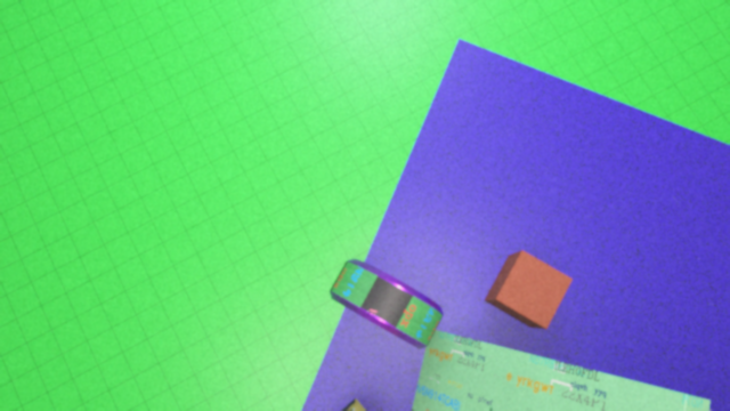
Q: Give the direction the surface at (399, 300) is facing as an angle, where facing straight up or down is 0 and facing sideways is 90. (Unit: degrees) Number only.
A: 9
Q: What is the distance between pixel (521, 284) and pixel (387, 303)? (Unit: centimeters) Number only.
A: 11.4
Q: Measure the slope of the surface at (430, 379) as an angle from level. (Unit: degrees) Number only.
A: 63
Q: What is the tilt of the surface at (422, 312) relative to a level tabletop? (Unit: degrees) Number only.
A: 36
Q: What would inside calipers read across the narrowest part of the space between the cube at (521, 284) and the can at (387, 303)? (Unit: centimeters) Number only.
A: 4.2
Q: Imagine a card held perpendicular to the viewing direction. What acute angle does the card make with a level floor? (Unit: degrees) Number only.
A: 11
